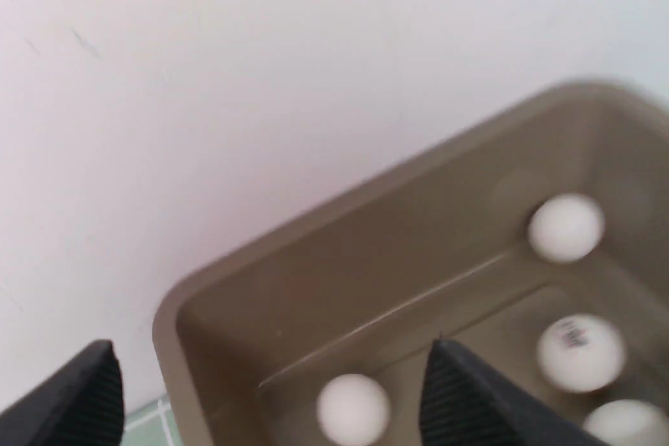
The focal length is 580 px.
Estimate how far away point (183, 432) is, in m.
0.267
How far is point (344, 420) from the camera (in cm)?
31.7
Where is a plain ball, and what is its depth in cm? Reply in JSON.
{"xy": [354, 402], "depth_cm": 32.1}
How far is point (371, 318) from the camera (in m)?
0.372
